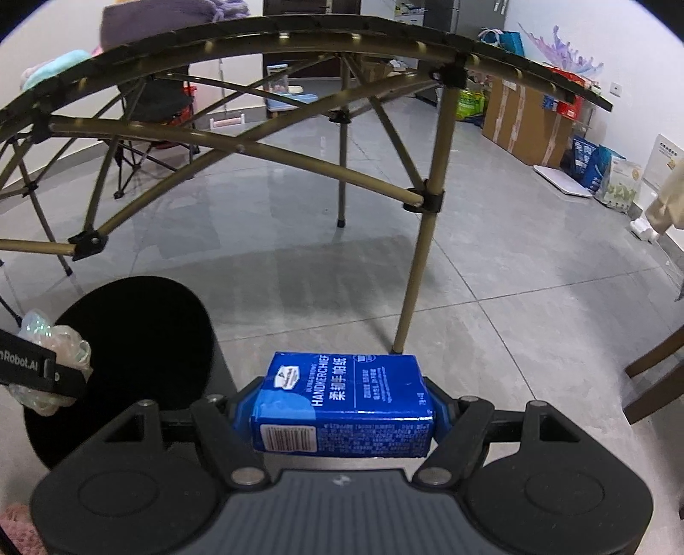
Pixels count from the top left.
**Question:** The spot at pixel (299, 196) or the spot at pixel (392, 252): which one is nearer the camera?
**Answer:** The spot at pixel (392, 252) is the nearer one.

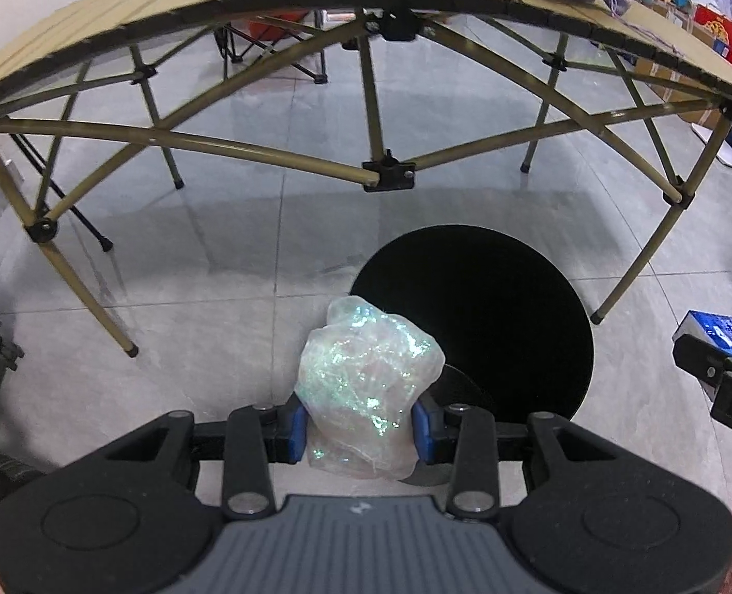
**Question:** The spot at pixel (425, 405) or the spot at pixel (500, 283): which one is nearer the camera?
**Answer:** The spot at pixel (425, 405) is the nearer one.

